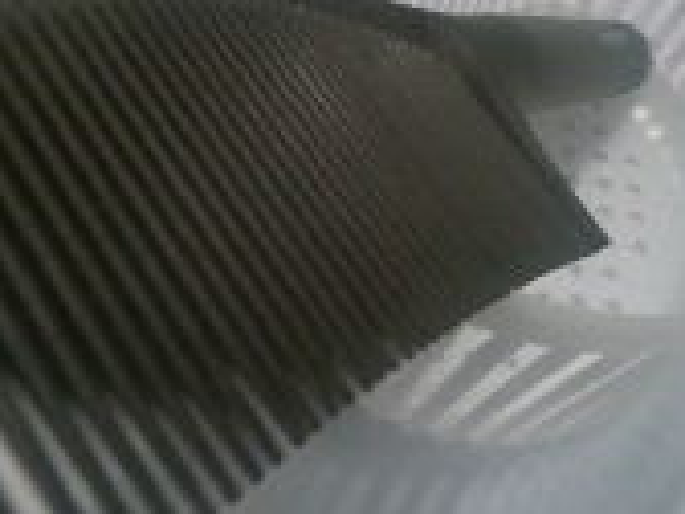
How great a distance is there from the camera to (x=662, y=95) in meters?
0.22

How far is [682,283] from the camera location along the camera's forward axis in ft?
0.70

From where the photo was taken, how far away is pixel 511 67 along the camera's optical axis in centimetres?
14.5

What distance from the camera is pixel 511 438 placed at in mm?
191

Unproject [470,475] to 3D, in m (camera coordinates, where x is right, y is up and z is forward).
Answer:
(0.027, -0.045, 0.188)

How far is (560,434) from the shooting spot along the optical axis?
0.640 ft

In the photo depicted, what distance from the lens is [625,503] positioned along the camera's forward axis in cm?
19.1

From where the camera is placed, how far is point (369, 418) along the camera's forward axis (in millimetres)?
190

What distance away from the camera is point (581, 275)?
0.21 meters

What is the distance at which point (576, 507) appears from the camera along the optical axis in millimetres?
189
